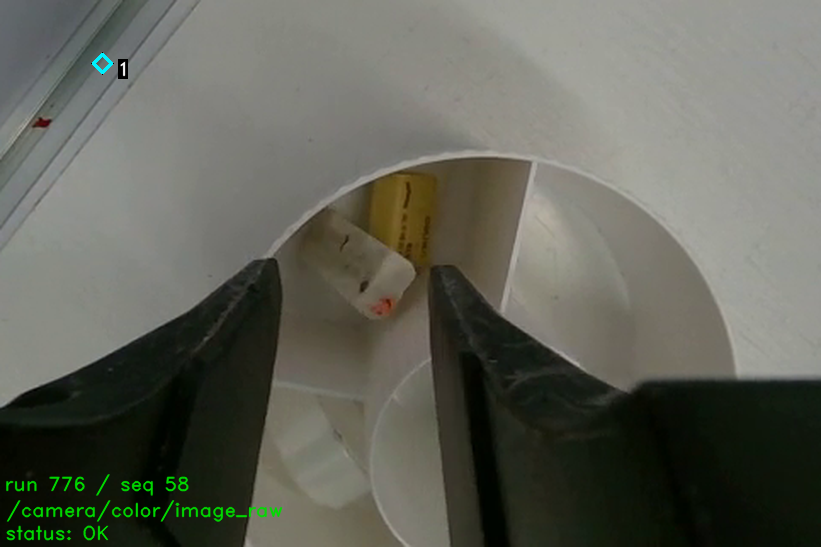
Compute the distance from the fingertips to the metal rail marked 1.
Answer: Estimated at 18.9 cm.
